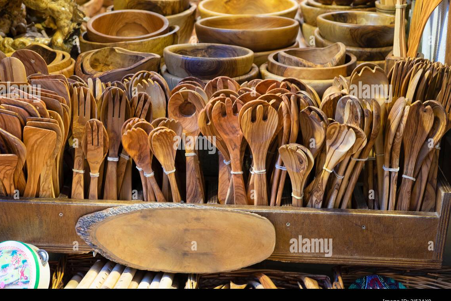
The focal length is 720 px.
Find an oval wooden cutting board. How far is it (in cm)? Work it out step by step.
Pixel: (179, 236)
Edges: (77, 232), (274, 243)
Apparent size = √((274 − 77)² + (243 − 232)²) = 197 px
Physical size ≈ 40.5 cm
Depth = focal length × physical size / apparent size = 720 × 40.5 / 197 = 148.0 cm
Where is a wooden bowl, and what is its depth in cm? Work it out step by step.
Pixel: (249, 31)
Edges: (194, 28), (297, 32)
Apparent size = √((297 − 194)² + (32 − 28)²) = 103 px
Physical size ≈ 27.9 cm
Depth = focal length × physical size / apparent size = 720 × 27.9 / 103 = 195.0 cm
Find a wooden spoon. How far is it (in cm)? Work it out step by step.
Pixel: (259, 144)
Edges: (259, 105), (260, 204)
Apparent size = √((260 − 259)² + (204 − 105)²) = 99 px
Physical size ≈ 19.6 cm
Depth = focal length × physical size / apparent size = 720 × 19.6 / 99 = 142.5 cm
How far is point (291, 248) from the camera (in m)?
1.470
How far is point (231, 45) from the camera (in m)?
1.888
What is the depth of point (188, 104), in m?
1.505
